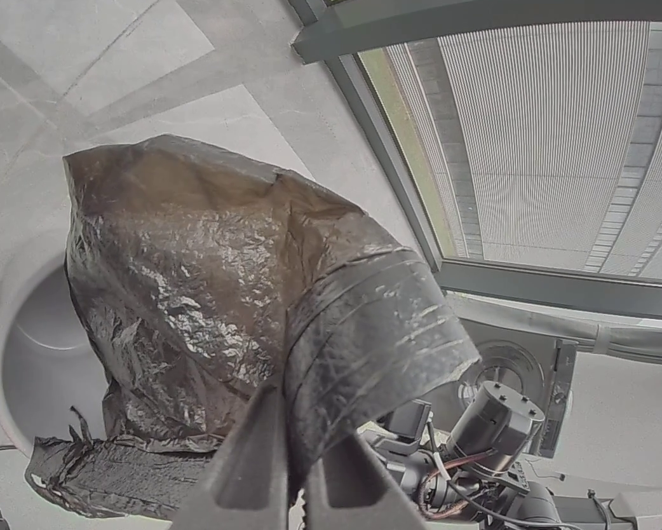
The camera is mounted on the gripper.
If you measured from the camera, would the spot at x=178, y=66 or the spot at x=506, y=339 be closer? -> the spot at x=178, y=66
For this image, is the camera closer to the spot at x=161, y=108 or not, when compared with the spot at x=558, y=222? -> yep
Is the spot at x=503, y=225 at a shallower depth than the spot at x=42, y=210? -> nope
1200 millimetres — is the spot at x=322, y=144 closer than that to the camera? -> yep
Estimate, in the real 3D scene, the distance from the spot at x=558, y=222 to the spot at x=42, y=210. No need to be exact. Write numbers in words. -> one thousand five hundred forty-five millimetres
